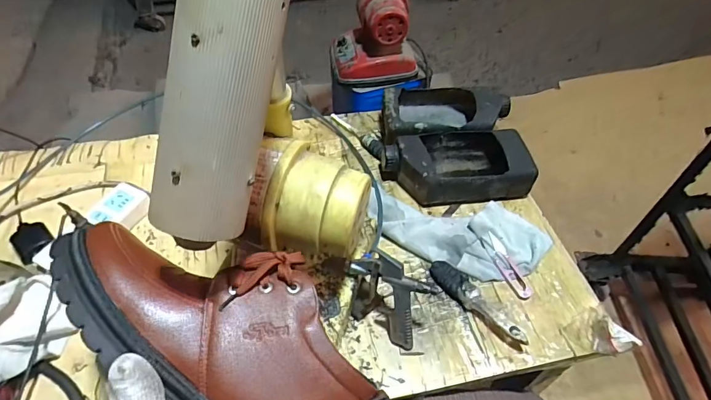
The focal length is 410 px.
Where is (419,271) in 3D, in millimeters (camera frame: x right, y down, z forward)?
(89, 100, 574)

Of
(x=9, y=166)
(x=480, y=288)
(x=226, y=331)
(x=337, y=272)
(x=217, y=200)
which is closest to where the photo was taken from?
(x=217, y=200)

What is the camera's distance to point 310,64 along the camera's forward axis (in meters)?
1.79

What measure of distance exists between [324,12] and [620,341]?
5.721ft

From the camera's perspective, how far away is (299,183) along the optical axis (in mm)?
393

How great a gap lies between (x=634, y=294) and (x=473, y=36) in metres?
1.33

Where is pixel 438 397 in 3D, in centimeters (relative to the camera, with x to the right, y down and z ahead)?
(9.8, 23.3, 48.7)

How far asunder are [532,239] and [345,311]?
1.032 feet

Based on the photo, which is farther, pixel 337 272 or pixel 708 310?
pixel 708 310

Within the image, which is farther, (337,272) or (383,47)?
(383,47)

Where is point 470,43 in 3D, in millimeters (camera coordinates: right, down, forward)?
(528, -720, 1899)

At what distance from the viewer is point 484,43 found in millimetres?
1885

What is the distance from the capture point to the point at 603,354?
510 millimetres

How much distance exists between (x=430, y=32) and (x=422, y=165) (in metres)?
1.56

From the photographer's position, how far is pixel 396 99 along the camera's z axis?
71.1 centimetres

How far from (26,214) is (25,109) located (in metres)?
1.29

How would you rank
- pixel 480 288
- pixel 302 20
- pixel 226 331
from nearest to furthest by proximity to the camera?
pixel 226 331 → pixel 480 288 → pixel 302 20

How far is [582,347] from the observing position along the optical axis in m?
0.51

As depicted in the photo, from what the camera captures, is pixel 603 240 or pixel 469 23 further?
pixel 469 23

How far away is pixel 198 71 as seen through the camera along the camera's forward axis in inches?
9.39

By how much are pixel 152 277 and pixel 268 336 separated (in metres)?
0.10

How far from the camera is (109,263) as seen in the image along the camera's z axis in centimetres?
31.9

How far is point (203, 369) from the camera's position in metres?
0.30
